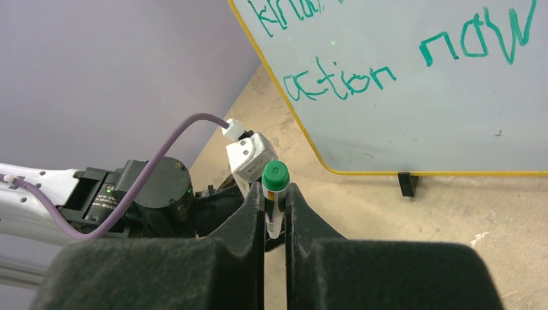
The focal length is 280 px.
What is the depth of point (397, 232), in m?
0.325
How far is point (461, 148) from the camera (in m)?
0.271
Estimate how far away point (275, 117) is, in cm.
62.2
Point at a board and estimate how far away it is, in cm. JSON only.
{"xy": [410, 77], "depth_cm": 25.3}
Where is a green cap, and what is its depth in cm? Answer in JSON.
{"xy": [274, 172], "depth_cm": 12.3}
